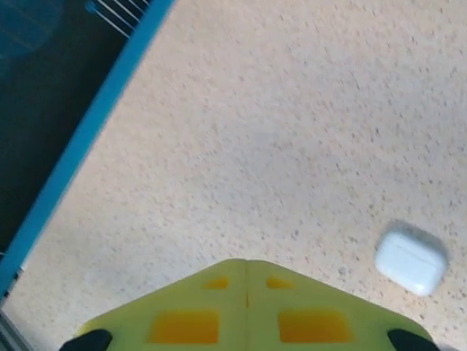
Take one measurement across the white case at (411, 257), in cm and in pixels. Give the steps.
True span ≈ 4.3 cm
Edge pixels: (397, 283), (420, 242)
Apparent span = √((420 - 397)² + (283 - 242)²) = 47 px
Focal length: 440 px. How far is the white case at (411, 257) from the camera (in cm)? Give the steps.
Depth = focal length × true span / apparent span = 440 × 4.3 / 47 = 40.3 cm
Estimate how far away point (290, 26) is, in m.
0.62
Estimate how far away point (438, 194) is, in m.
0.43
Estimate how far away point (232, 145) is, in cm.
57.6
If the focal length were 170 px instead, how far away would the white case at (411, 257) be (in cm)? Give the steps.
Depth = focal length × true span / apparent span = 170 × 4.3 / 47 = 15.6 cm
